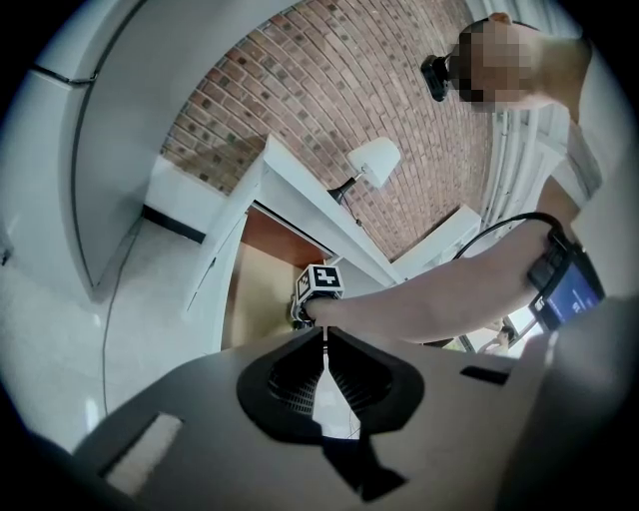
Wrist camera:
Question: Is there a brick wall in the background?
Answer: Yes, there is.

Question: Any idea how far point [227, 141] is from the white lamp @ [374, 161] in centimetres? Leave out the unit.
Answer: 66.3

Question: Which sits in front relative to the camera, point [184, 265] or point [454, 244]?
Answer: point [184, 265]

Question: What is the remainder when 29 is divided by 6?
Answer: The remainder is 5, because 6 times 4 is 24.

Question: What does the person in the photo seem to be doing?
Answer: The person seems to be reaching into an open drawer or cabinet with a hand-mounted device.

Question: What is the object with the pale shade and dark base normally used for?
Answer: Giving light

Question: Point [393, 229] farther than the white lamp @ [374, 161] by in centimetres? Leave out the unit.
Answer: 83.4

